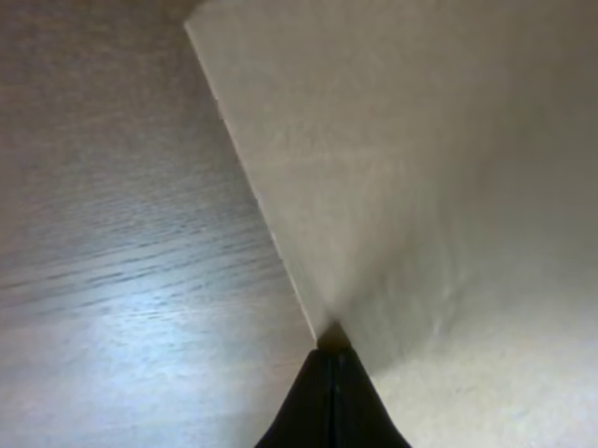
point (471, 351) z distance from camera ... 21 cm.
depth to the box at (500, 187) ... 17 cm.
farther from camera (point (553, 26) vs point (14, 340)) ... Point (14, 340).
point (491, 288) depth ... 19 cm.
